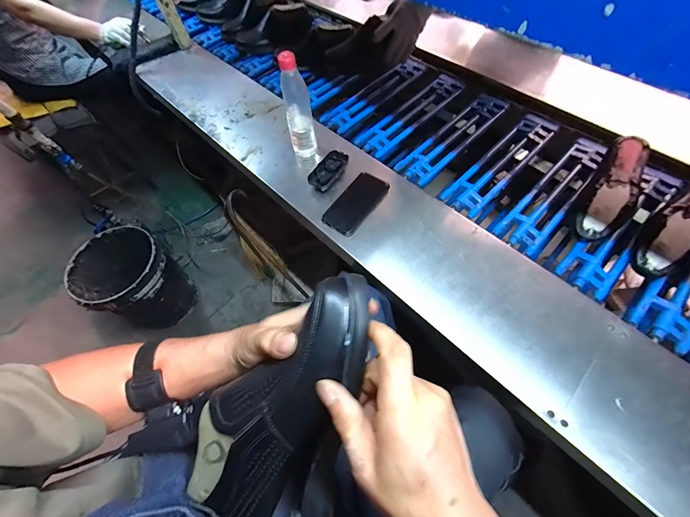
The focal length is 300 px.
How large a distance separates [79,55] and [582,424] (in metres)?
2.146

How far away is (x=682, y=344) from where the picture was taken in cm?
54.0

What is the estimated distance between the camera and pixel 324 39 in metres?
0.966

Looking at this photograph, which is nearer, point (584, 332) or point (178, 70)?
point (584, 332)

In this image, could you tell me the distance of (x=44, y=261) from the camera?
156.7 cm

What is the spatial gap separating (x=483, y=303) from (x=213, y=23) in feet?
4.684

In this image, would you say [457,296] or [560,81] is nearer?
[457,296]

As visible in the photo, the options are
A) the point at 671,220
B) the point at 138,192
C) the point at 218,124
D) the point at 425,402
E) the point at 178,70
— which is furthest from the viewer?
the point at 138,192

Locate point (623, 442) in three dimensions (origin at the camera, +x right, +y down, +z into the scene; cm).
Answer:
(41.8, 27.6, 44.8)

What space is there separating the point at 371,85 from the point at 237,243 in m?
0.992

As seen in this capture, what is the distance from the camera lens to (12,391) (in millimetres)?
265

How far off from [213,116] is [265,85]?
0.239 metres

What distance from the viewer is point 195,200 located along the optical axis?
1704 mm

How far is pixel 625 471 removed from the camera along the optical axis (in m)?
0.431

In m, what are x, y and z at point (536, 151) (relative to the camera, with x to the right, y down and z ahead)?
(0.489, -0.276, 0.766)

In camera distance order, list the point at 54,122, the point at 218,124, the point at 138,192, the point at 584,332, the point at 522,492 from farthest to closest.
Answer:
the point at 138,192 → the point at 54,122 → the point at 522,492 → the point at 218,124 → the point at 584,332

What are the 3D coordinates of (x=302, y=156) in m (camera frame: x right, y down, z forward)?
(-0.104, -0.251, 0.737)

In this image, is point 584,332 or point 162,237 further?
point 162,237

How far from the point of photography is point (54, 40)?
129.1cm

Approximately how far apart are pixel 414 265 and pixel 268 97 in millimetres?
660

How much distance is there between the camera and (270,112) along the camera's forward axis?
2.761 ft

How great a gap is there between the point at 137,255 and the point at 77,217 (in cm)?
74.4

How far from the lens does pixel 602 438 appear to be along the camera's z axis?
445 mm
